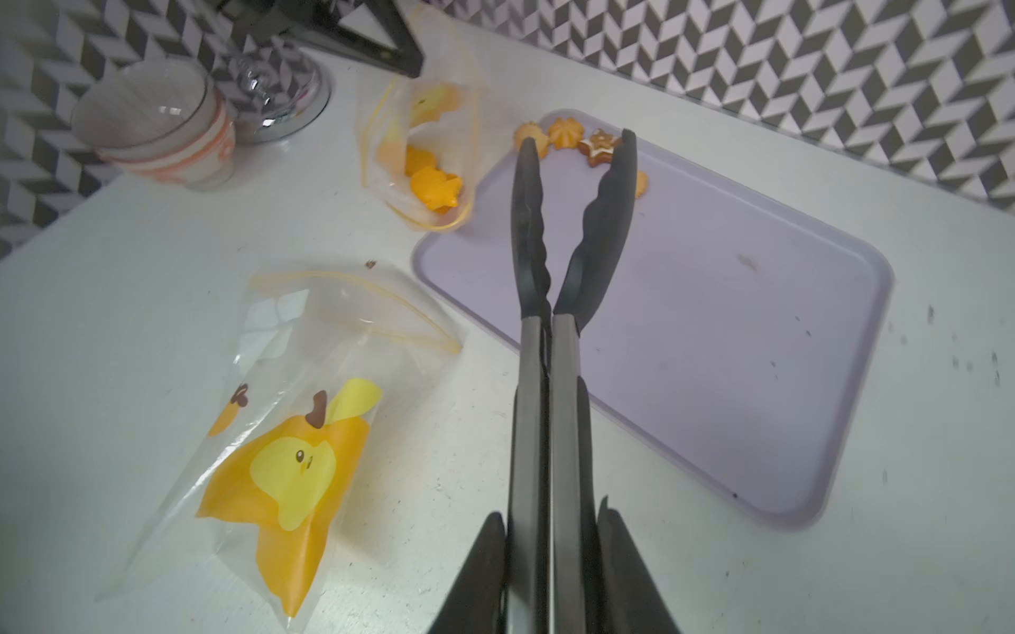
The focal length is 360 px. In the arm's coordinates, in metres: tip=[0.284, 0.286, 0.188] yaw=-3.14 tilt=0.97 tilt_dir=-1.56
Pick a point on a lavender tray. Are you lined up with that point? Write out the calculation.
Lavender tray: pixel (740, 357)
Where the gripper would land, going straight down: (519, 527)
Offset right in the image ≈ 0.184 m
Offset up in the image ≈ 0.124 m
Image right, in the arm's axes = (cos(yaw), sin(yaw)) = (cos(-3.14), sin(-3.14)) = (-1.000, -0.002)
Image up, in the arm's axes = (-sin(yaw), cos(yaw)) = (0.002, -1.000)
Move = offset right × image right + offset up × image up = 0.184 × (-1.000, -0.002) + 0.124 × (0.002, -1.000) = (-0.184, -0.124) m
Goal = tip + move = (0.284, 0.286) + (-0.184, -0.124) = (0.100, 0.162) m
Length of the move = √((-0.184)² + (-0.124)²) = 0.222 m
Lined up (within 0.02 m)? 0.222 ≥ 0.02, so no
